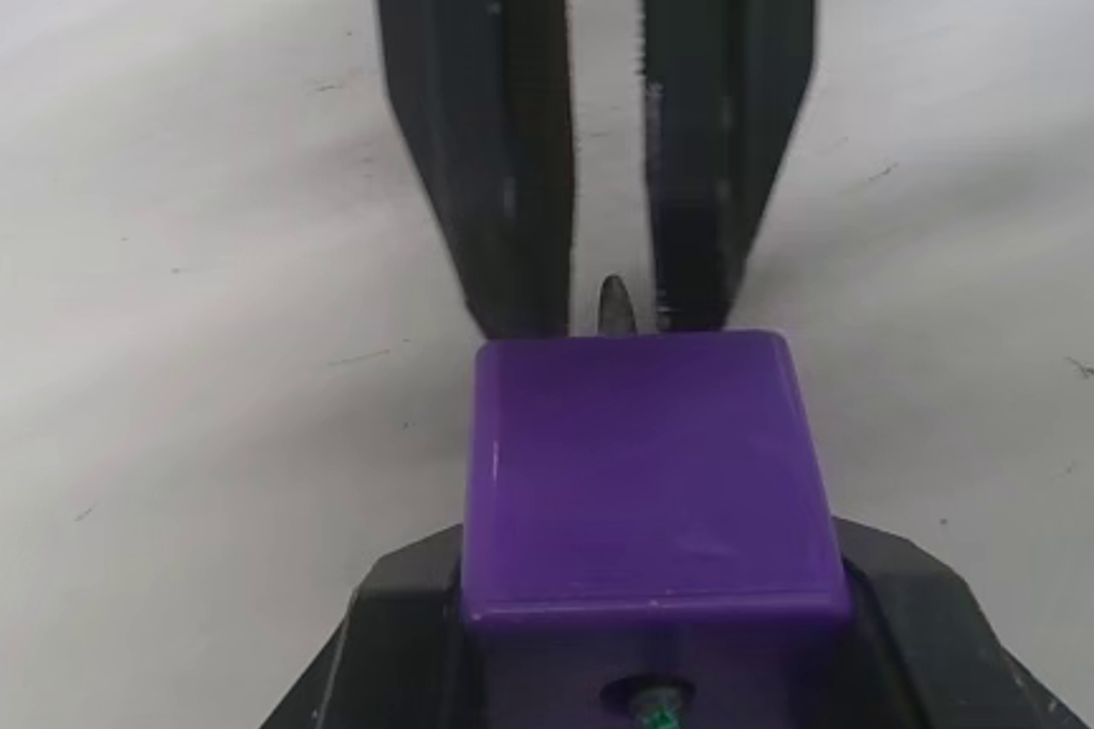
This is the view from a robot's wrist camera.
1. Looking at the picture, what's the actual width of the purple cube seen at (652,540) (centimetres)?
Looks like 2.8 centimetres.
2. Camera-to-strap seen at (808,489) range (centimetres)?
I don't see the strap anywhere in the frame.
